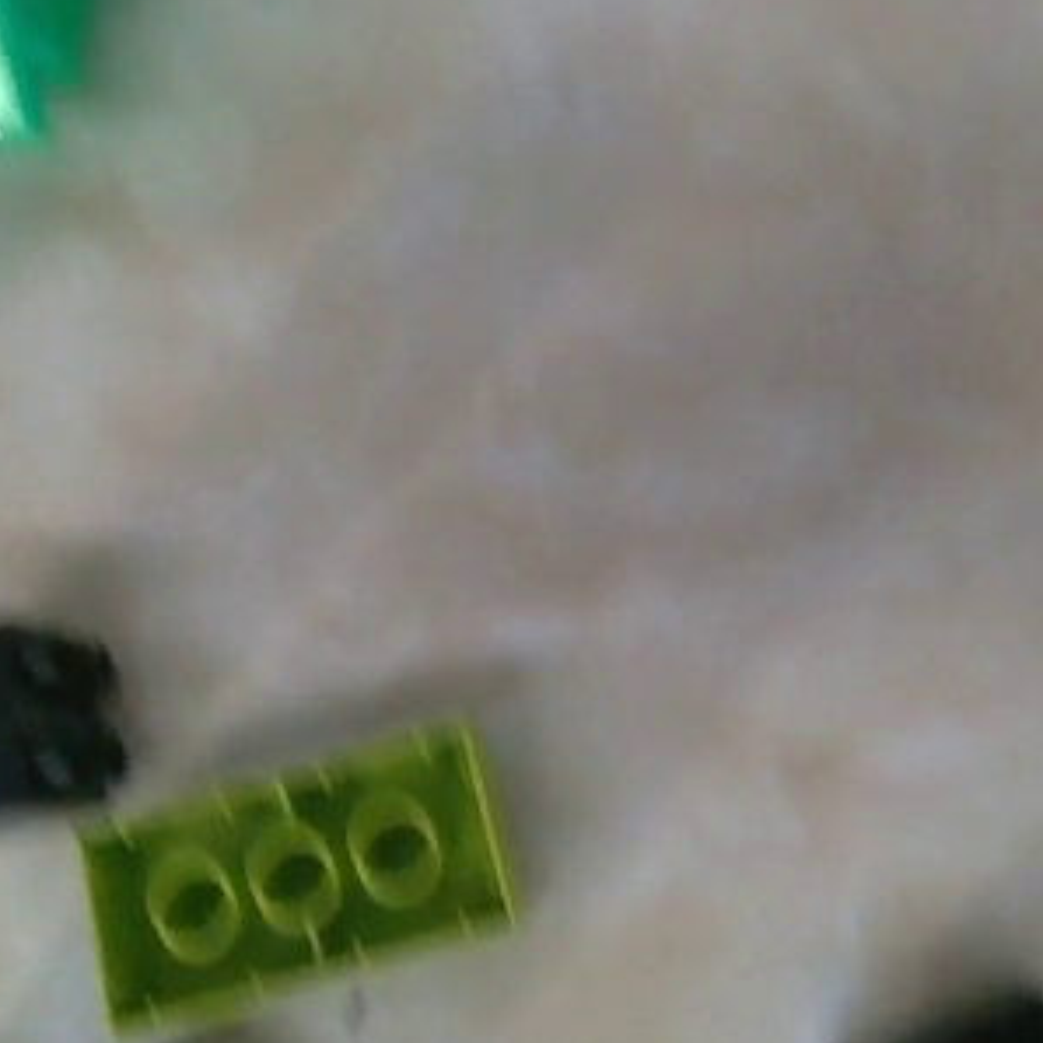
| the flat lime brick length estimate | 2.6 inches |
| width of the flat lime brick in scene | 1.2 inches |
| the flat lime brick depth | 8.3 inches |
